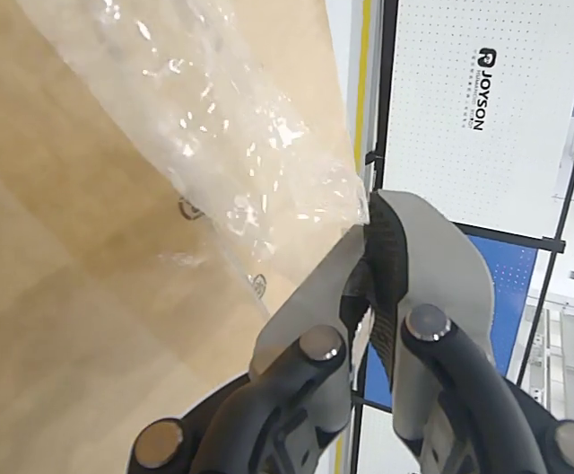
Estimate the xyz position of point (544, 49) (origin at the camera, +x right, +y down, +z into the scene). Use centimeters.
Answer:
(119.2, -86.4, 183.6)

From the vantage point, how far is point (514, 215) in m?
2.19

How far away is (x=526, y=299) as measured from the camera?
2320 millimetres

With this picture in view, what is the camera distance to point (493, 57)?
1.98 metres

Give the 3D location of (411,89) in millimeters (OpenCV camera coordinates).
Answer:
(636, -758, 2268)

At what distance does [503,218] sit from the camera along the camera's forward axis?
223.1 centimetres

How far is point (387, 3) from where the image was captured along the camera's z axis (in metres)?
2.18

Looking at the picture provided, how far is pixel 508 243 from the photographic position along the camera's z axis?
7.425ft

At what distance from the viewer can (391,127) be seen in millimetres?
2408

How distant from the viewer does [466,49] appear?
80.37 inches

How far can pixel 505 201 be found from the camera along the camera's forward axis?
2195mm
